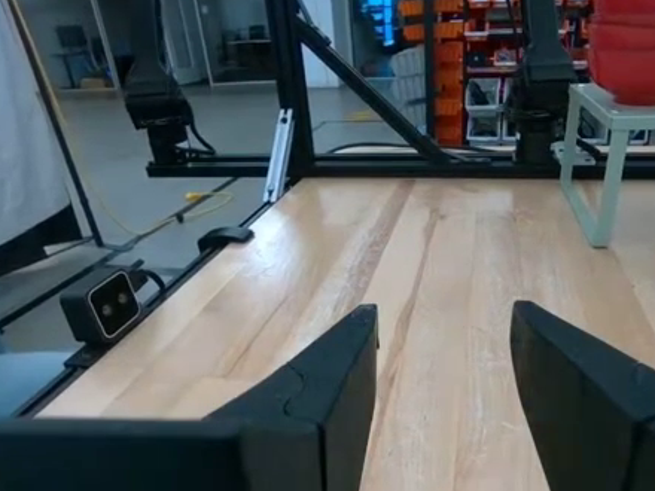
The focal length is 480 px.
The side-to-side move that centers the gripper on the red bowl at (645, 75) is 22.4 cm right.
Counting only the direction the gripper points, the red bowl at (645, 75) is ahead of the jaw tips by 37.6 cm.
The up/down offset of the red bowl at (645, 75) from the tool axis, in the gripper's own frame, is 4.3 cm up.
